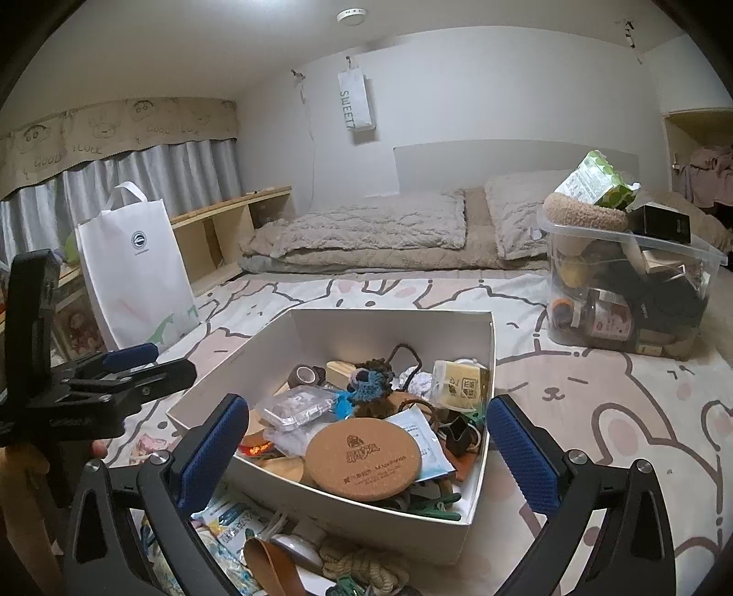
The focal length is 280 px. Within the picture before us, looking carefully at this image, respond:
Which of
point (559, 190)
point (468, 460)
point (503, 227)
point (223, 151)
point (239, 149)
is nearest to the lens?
point (468, 460)

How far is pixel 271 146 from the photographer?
48.68 inches

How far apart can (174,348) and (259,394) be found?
383 millimetres

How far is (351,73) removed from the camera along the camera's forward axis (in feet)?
2.819

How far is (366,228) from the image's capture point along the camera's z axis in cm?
89.8

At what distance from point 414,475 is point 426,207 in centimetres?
89.6

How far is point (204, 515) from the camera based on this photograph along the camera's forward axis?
0.201 metres

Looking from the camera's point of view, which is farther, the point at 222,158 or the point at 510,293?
the point at 222,158

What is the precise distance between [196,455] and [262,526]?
0.219 meters

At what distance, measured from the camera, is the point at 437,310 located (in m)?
0.350

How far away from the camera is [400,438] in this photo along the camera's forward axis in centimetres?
23.4

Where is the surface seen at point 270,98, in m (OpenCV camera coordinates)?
(-0.521, -1.138, 1.092)

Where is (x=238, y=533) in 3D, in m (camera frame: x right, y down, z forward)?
(-0.126, 0.211, 0.190)

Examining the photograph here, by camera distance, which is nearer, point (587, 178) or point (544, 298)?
point (587, 178)

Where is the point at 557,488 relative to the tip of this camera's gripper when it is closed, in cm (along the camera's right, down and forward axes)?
(5.1, 1.1, -7.5)

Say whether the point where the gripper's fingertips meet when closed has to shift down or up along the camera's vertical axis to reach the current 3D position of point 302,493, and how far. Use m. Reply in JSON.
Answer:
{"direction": "down", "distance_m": 0.083}

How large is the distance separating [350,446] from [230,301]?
2.406ft

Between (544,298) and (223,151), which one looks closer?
(544,298)

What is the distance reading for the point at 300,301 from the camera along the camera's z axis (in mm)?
743

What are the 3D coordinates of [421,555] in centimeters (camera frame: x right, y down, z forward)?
(4.0, 18.3, 15.5)

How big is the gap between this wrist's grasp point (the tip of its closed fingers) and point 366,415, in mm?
176

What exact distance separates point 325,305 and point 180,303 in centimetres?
39.0

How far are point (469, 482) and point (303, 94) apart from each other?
154.2cm

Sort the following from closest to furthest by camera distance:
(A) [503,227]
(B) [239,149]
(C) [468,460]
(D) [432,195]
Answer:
(C) [468,460] < (A) [503,227] < (D) [432,195] < (B) [239,149]

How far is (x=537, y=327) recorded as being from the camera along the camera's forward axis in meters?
0.459

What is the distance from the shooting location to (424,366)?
1.270 feet

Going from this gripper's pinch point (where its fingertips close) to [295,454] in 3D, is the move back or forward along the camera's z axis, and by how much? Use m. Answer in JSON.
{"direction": "forward", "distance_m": 0.104}
